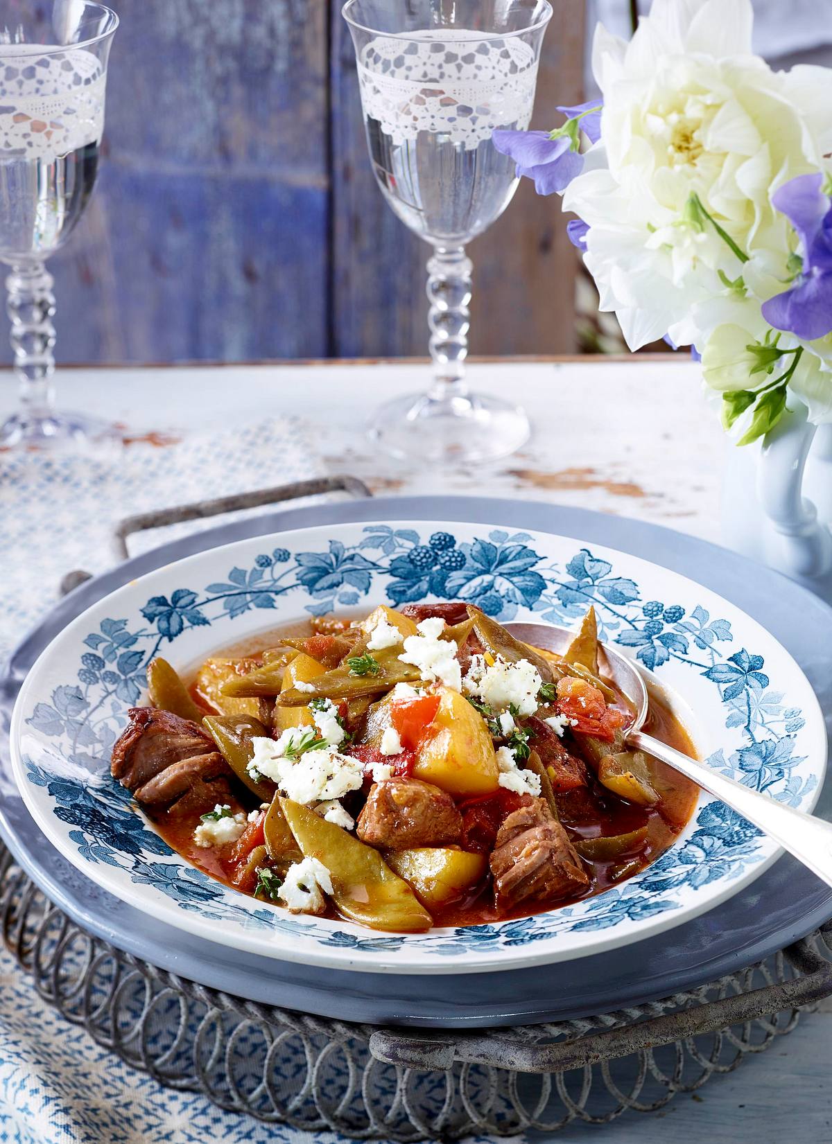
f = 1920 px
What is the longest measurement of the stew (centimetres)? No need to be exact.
17
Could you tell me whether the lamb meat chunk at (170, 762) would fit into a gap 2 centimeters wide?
no
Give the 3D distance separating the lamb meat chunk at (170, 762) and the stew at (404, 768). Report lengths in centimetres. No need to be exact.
7
